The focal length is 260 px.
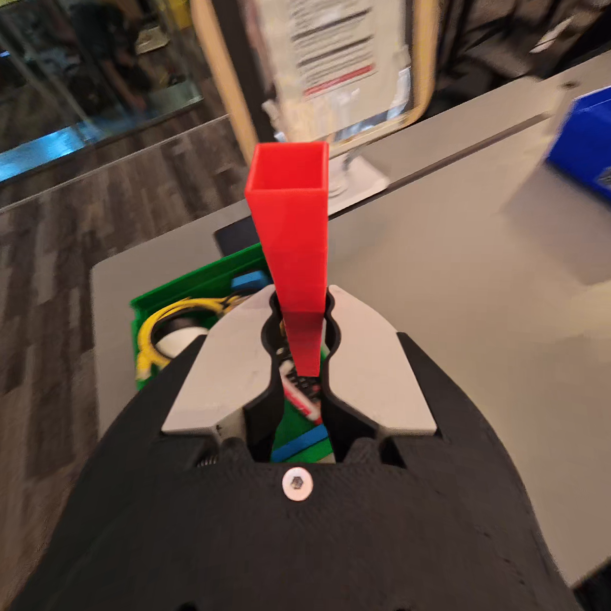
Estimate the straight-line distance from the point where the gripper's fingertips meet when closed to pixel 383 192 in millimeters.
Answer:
511

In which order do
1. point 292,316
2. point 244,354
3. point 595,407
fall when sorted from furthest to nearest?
point 595,407, point 292,316, point 244,354

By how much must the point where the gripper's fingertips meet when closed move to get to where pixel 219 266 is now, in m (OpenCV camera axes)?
(-0.130, -0.051, 0.245)

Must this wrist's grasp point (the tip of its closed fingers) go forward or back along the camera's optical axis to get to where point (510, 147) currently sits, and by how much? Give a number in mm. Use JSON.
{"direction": "forward", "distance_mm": 430}

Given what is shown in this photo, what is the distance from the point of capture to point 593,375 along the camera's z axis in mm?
338

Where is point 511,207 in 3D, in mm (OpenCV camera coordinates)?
(394, -188, 491)

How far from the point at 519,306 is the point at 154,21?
6.101 meters

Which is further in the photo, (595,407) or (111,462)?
(595,407)

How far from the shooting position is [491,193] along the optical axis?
0.515 m

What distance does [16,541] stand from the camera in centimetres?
96.5

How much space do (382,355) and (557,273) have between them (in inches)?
20.01

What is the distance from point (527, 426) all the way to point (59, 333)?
77.65 inches

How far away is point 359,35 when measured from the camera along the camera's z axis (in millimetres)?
361

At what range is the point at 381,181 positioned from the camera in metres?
0.568

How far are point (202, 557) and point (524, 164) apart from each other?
0.772 meters

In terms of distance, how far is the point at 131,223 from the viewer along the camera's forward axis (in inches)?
70.54

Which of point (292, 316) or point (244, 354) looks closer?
point (244, 354)

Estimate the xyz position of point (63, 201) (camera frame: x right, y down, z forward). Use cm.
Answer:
(-193.8, -83.6, 205.5)

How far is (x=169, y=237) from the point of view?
57.7 cm

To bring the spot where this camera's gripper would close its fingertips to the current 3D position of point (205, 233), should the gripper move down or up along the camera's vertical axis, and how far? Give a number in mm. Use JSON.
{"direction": "up", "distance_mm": 151}

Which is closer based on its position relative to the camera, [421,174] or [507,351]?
[507,351]

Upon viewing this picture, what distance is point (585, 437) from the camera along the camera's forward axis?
1.011ft

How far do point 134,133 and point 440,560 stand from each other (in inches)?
133.38

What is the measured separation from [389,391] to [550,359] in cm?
42.5

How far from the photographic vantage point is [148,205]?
6.107 feet

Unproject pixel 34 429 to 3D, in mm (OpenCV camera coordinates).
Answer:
(-1238, 564, 1169)

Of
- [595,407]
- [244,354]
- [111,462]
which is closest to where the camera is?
[111,462]
